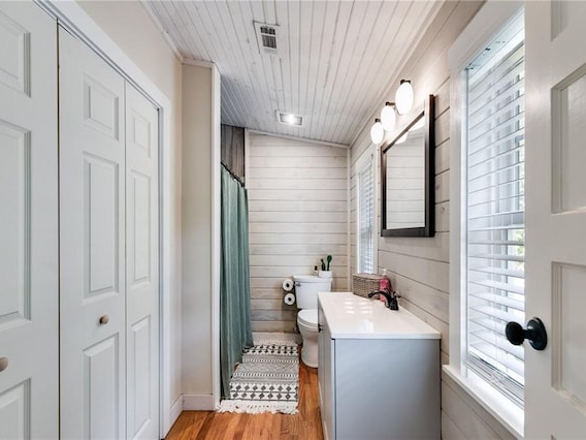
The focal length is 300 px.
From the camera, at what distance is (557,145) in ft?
2.06

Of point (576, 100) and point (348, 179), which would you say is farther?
point (348, 179)

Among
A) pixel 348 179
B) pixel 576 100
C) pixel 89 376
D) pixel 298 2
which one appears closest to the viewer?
pixel 576 100

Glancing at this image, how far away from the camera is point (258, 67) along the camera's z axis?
206cm

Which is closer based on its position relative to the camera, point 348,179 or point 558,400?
point 558,400

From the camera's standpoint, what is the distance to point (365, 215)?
2.85 meters

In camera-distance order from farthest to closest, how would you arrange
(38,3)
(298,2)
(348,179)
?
1. (348,179)
2. (298,2)
3. (38,3)

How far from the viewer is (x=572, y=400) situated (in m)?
0.59

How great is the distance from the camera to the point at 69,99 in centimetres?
106

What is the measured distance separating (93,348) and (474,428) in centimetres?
146

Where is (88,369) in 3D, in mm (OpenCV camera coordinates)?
(-809, 588, 1155)

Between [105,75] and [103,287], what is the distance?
91 centimetres

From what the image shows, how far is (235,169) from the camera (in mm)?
3307

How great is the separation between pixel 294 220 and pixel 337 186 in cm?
64

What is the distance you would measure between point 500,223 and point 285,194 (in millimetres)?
2581

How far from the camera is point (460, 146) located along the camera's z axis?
46.3 inches

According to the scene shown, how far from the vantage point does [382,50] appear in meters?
1.71

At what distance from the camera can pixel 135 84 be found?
4.91ft

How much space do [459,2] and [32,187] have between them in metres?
1.67

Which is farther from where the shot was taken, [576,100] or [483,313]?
[483,313]

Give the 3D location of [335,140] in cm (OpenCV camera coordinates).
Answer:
(48, -90, 340)

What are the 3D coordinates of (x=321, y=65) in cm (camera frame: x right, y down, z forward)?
(18, -99, 193)

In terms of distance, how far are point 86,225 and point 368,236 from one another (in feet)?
7.24
